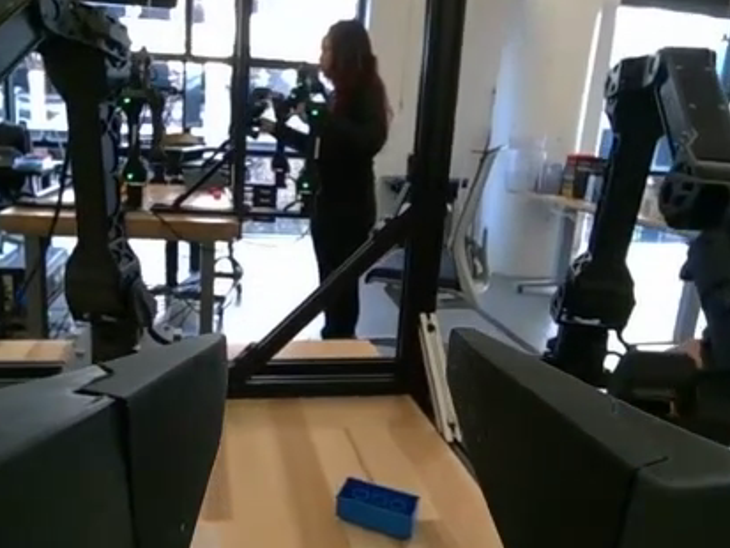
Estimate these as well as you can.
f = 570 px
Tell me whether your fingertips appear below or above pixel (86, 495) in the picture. In the picture, the fingertips are above pixel (86, 495).
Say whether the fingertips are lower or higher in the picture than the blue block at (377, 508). In the picture, the fingertips appear higher than the blue block at (377, 508).
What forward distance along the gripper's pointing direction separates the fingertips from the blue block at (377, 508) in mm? Still 279 millimeters.
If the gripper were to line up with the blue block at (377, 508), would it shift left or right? That's right.
